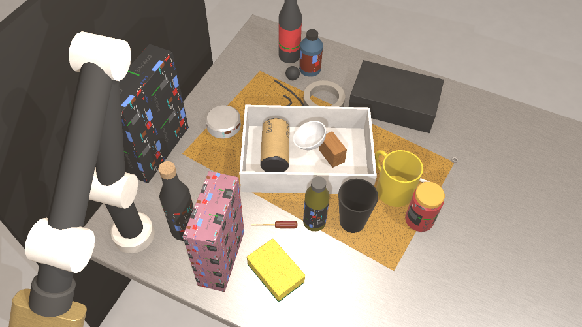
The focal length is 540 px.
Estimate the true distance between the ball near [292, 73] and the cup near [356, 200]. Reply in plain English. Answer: ~0.42 m
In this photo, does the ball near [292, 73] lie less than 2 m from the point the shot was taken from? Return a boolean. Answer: True
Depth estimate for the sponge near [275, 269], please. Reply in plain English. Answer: Looks like 1.09 m.
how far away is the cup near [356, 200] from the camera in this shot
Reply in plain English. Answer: About 1.19 m.
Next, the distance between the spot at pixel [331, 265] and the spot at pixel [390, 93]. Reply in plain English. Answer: About 0.46 m, straight-line.
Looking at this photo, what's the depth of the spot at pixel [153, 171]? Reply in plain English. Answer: I'd estimate 1.25 m.
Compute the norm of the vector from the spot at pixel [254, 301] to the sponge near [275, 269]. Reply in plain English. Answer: Roughly 0.08 m.
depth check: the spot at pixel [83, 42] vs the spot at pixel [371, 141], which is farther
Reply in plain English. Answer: That would be the spot at pixel [371, 141].
